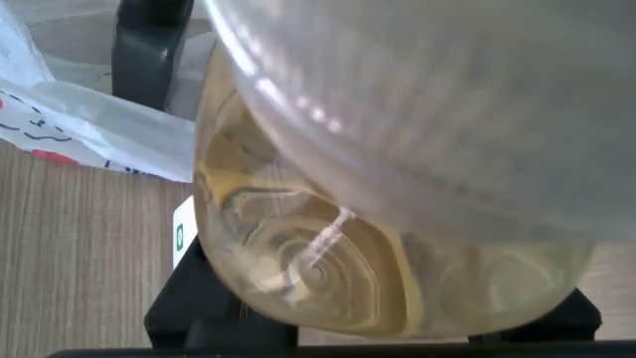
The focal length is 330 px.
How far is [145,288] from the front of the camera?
218 millimetres

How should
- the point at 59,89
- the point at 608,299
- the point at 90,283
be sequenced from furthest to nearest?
the point at 608,299, the point at 90,283, the point at 59,89

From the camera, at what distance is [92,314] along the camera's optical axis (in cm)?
19.9

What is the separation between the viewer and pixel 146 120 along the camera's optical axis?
0.195m

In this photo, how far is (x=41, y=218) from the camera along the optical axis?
0.663ft

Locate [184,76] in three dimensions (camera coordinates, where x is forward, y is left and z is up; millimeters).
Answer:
(279, 114, 87)

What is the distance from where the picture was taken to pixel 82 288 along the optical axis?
0.201 meters

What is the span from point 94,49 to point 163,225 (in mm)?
148

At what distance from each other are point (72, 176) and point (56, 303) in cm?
8.1

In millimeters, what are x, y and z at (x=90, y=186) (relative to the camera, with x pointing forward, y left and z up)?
(222, 156, -6)

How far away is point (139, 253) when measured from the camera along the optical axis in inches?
8.80

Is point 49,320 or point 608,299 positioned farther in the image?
point 608,299

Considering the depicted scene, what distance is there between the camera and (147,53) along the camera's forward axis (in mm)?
192

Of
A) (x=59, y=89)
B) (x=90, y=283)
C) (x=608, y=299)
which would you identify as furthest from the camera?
(x=608, y=299)

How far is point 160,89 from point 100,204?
89 millimetres

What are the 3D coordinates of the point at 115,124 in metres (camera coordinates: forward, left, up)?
(0.180, 0.112, 0.029)

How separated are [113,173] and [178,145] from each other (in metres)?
0.069

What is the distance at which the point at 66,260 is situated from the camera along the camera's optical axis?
0.201 meters

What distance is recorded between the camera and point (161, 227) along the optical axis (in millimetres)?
237

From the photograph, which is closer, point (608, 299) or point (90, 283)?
point (90, 283)

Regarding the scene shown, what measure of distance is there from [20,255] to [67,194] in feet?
0.140

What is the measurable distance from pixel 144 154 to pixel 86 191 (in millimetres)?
69

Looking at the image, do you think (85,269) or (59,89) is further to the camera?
(85,269)
